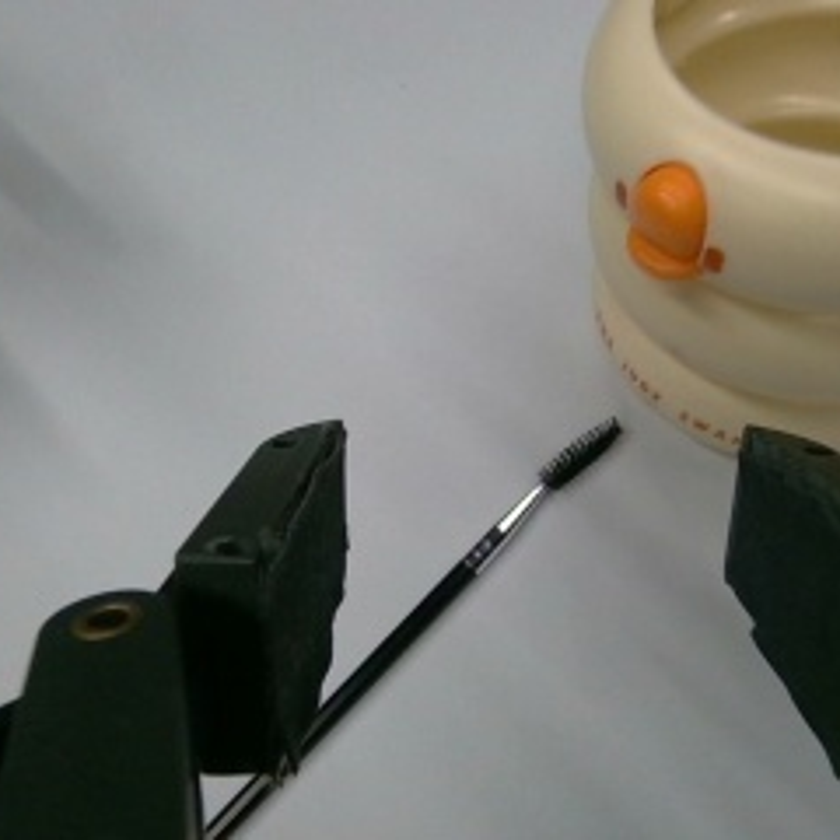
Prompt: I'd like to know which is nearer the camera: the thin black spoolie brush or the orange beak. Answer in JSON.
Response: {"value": "orange beak"}

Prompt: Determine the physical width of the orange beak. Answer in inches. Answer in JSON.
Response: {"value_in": 0.5}

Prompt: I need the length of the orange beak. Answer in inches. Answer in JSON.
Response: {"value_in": 0.8}

